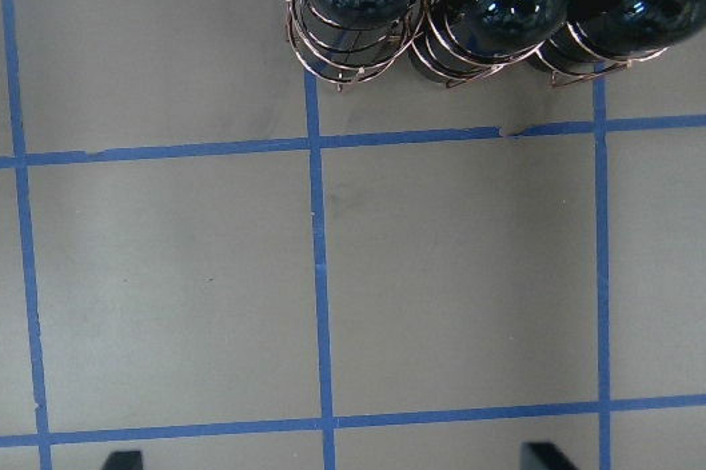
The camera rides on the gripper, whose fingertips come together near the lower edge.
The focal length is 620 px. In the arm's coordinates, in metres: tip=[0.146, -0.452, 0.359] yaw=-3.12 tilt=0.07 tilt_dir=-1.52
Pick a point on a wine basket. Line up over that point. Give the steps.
Wine basket: at (439, 52)
Where the gripper would land: (299, 291)
Offset right in the image ≈ 0.098 m
Offset up in the image ≈ 0.174 m
Image right, in the arm's axes = (cos(yaw), sin(yaw)) = (cos(-3.12), sin(-3.12)) = (-1.000, -0.022)
Image up, in the arm's axes = (-sin(yaw), cos(yaw)) = (0.022, -1.000)
Move = offset right × image right + offset up × image up = 0.098 × (-1.000, -0.022) + 0.174 × (0.022, -1.000) = (-0.094, -0.176) m
New position = tip + move = (0.146, -0.452) + (-0.094, -0.176) = (0.052, -0.628) m
Distance to move = √((-0.094)² + (-0.176)²) = 0.200 m
Lined up already (within 0.02 m)? 0.200 ≥ 0.02, so no
